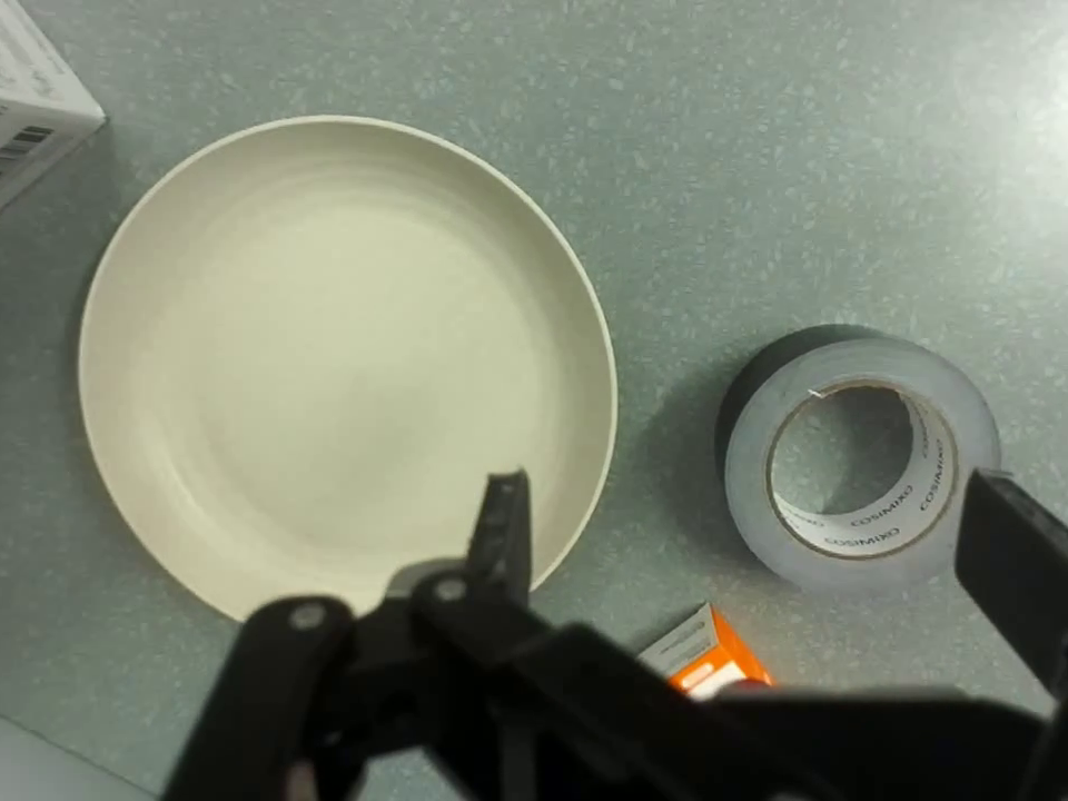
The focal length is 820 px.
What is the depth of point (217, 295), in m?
0.401
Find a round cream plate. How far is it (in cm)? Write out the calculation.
Location: (347, 345)
Endpoints: (79, 400), (605, 324)
Size in pixels = sqrt((605 - 79)**2 + (400 - 324)**2) = 531 px
True size ~ 25.0 cm
Depth = focal length * true size / size in pixels = 820 * 25.0 / 531 = 38.6 cm
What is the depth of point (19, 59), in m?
0.352
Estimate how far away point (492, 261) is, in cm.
39.2
